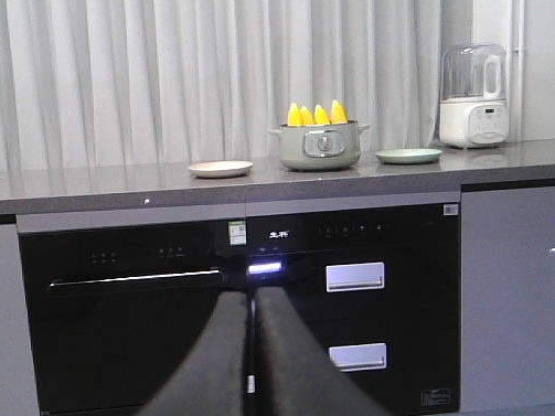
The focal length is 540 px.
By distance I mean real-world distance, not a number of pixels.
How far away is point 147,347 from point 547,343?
3.706 feet

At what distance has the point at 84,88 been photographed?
196.1 cm

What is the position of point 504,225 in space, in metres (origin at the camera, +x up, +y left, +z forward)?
(-0.047, -0.616, 1.547)

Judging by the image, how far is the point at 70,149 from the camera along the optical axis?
197.7 cm

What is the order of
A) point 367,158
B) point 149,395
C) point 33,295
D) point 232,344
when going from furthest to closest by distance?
point 367,158 > point 149,395 > point 33,295 > point 232,344

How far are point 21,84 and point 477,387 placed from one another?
178.1 centimetres

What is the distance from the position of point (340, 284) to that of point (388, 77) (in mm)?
910

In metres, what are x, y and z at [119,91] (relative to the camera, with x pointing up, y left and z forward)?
(0.427, 0.577, 1.974)

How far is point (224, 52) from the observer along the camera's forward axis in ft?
6.447

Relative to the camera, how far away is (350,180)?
1.460m

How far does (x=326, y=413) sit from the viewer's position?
7.4 centimetres

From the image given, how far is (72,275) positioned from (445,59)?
1.476m

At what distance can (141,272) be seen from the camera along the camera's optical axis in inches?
56.79

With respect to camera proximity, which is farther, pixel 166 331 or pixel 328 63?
pixel 328 63

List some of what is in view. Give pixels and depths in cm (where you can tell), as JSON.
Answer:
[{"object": "grey countertop", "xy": [129, 185]}, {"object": "pale green plate", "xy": [407, 155], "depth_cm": 166.7}, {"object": "cream plate", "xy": [220, 167], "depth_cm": 168.6}, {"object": "grey-green pot", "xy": [321, 146], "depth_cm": 153.3}]

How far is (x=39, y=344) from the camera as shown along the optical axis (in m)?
1.433

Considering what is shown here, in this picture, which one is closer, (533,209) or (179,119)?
(533,209)

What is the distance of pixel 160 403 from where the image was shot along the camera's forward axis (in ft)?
0.253
